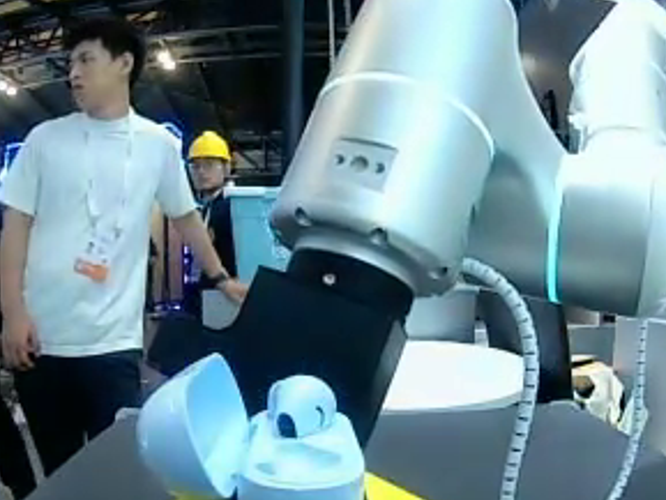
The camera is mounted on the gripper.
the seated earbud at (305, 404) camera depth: 0.10 metres
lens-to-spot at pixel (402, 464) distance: 0.47 metres
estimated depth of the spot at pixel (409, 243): 0.19 metres
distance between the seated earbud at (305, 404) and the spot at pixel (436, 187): 0.13 metres
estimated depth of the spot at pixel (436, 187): 0.20 metres
